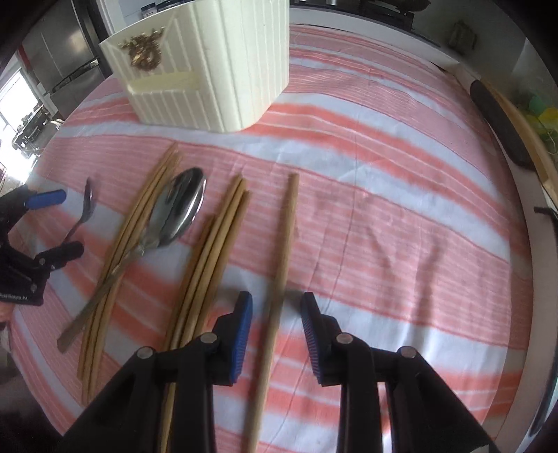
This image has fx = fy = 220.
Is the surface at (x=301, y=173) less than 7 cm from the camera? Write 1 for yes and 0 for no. 0
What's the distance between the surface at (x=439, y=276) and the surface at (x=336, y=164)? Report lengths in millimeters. roughly 117 mm
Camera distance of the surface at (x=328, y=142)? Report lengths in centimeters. roughly 16.3 cm
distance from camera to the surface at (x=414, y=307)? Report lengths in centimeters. roughly 11.6 cm
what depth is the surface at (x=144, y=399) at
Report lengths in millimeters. roughly 40 mm
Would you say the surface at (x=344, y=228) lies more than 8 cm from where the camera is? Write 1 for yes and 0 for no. 1
